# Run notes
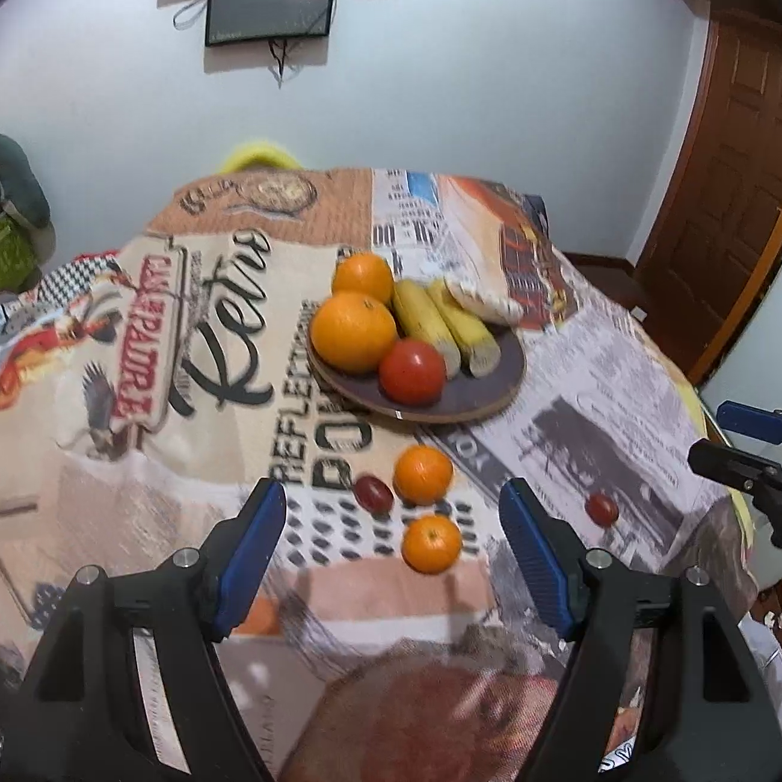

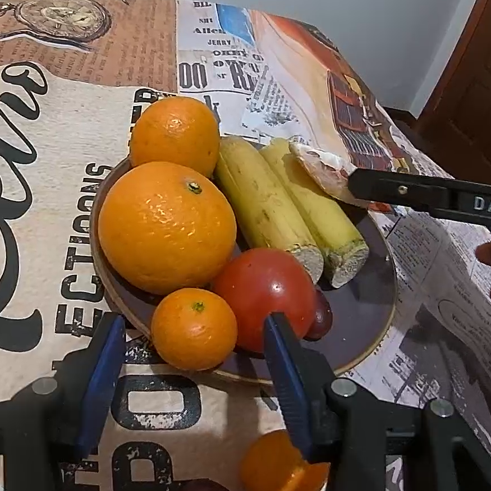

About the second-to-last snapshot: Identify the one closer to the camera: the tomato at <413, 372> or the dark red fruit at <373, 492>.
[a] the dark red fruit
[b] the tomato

[a] the dark red fruit

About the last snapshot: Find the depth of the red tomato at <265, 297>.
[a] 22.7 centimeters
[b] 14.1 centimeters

[b] 14.1 centimeters

